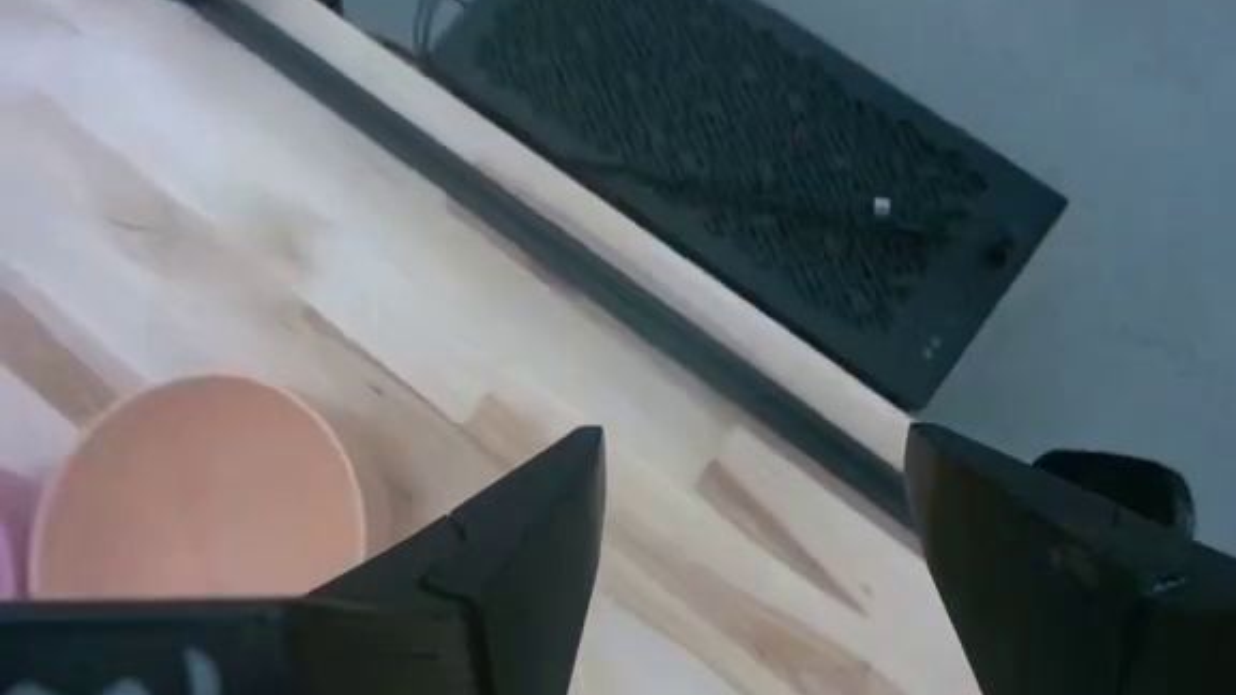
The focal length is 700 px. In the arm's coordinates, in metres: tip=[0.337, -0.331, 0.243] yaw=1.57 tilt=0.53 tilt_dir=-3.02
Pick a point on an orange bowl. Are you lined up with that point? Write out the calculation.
Orange bowl: pixel (202, 498)
Going straight down, the gripper lands at: (747, 447)
Error right in the picture ≈ -0.293 m
Error up in the picture ≈ -0.027 m
Picture right, in the arm's axes = (cos(yaw), sin(yaw)) = (cos(1.57), sin(1.57)) = (0.001, 1.000)
Picture up, in the arm's axes = (-sin(yaw), cos(yaw)) = (-1.000, 0.001)
Move = error right × picture right + error up × picture up = -0.293 × (0.001, 1.000) + (-0.027) × (-1.000, 0.001) = (0.027, -0.293) m
Goal = tip + move = (0.337, -0.331) + (0.027, -0.293) = (0.364, -0.624) m
Length of the move = √(0.027² + (-0.293)²) = 0.294 m
Lined up (within 0.02 m)? 0.294 ≥ 0.02, so no
